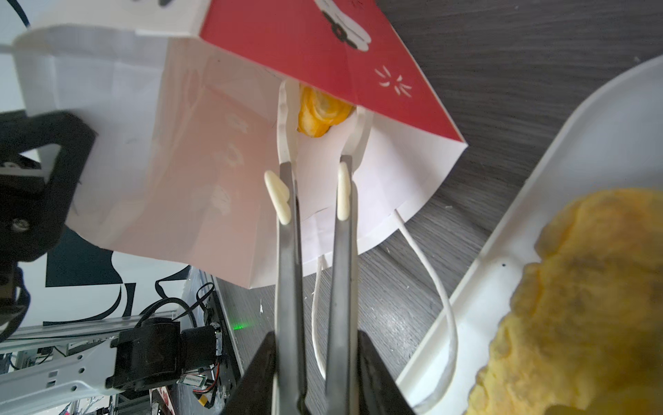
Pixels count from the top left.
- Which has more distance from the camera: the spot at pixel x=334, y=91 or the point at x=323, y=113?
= point at x=323, y=113
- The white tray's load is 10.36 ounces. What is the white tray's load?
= 10.36 ounces
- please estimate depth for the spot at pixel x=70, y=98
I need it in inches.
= 4.1
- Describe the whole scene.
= A tong-like gripper reaches into an open red and white paper bag with a yellow-orange item inside, above a dark grey wood-grain surface. On the right, a white tray holds lumpy yellow, bread-like items. Machine parts and cables are visible on the left.
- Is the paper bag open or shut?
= The paper bag is open.
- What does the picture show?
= A gripper with metal tongs reaches into a red and white paper bag that has a yellow-orange item inside.
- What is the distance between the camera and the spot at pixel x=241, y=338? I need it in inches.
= 15.2
